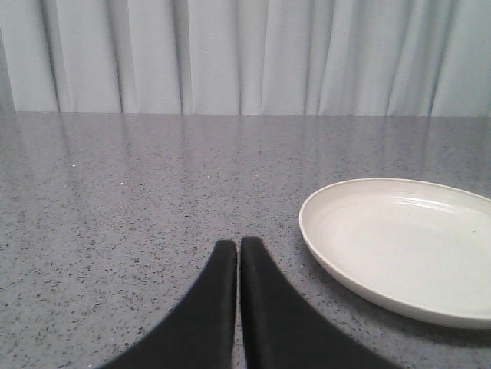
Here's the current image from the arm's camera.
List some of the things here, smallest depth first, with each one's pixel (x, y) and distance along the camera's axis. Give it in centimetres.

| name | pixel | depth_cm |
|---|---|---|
| white plate | [420, 250] | 31.5 |
| white curtain | [423, 58] | 71.0 |

